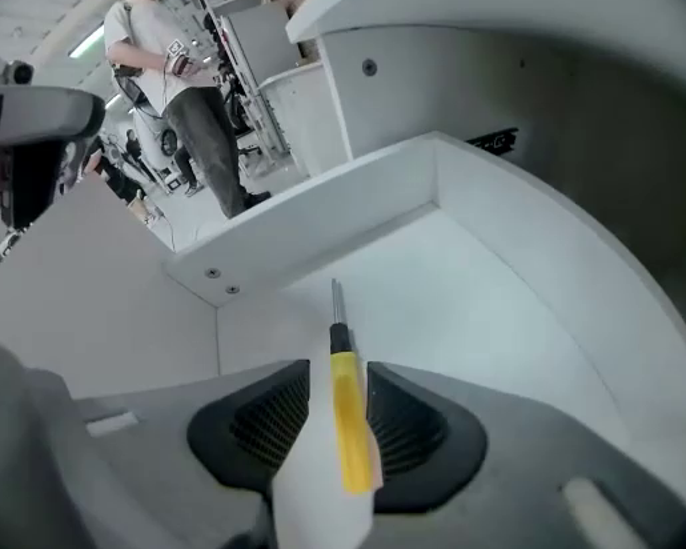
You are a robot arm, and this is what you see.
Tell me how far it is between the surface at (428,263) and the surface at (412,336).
About 7.0 centimeters.

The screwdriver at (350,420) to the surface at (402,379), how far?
About 6.4 centimeters.

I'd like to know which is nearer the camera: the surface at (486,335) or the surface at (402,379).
The surface at (402,379).

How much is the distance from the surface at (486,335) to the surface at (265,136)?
About 254.5 centimeters.

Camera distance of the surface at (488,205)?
About 14.6 centimeters.

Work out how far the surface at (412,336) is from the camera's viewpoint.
About 15.2 centimeters.

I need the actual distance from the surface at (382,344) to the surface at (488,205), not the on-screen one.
About 14.7 centimeters.

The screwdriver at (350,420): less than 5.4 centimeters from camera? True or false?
False.

